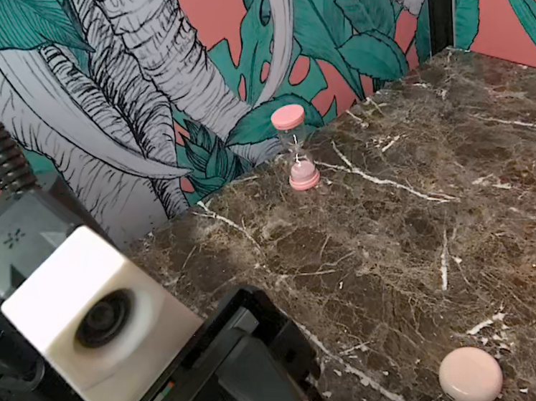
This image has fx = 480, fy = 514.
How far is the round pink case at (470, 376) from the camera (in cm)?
39.9
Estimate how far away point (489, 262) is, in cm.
49.9
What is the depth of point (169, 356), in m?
0.192
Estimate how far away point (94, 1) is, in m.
0.580
